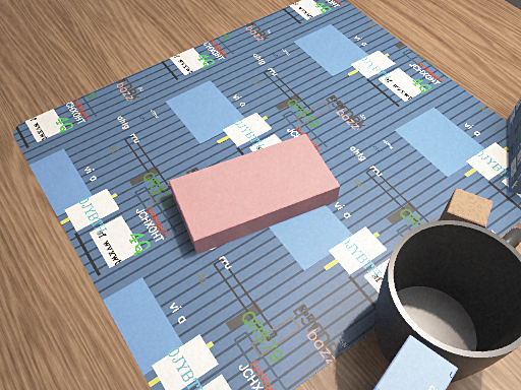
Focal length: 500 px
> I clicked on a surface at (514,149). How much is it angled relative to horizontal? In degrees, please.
90°.
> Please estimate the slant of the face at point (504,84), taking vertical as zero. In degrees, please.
90°.
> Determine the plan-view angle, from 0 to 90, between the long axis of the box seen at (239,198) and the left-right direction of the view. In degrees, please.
24°.
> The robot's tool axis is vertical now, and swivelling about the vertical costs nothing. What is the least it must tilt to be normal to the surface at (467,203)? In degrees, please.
0°.
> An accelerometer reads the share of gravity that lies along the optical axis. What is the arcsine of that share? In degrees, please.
55°.
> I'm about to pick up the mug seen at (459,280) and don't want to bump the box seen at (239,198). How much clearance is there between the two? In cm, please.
9.5 centimeters.
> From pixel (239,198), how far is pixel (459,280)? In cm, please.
19.3 centimeters.
